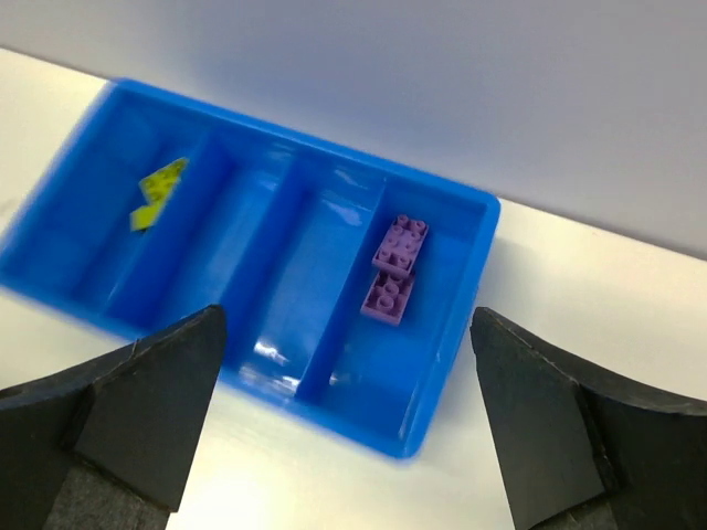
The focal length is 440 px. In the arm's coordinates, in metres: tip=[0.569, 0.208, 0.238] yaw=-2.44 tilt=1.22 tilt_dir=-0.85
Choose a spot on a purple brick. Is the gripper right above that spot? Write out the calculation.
Purple brick: pixel (389, 293)
Going straight down, the gripper lands at: (373, 375)
Gap right in the image ≈ 0.014 m
Gap up in the image ≈ 0.061 m
Image right, in the arm's axes = (cos(yaw), sin(yaw)) = (cos(-2.44), sin(-2.44)) = (-0.764, -0.645)
Image up, in the arm's axes = (-sin(yaw), cos(yaw)) = (0.645, -0.764)
Move = gap right × image right + gap up × image up = 0.014 × (-0.764, -0.645) + 0.061 × (0.645, -0.764) = (0.029, -0.056) m
Goal = tip + move = (0.569, 0.208) + (0.029, -0.056) = (0.598, 0.152) m
Length of the move = √(0.029² + (-0.056)²) = 0.063 m
Lined up (within 0.02 m)? 0.063 ≥ 0.02, so no
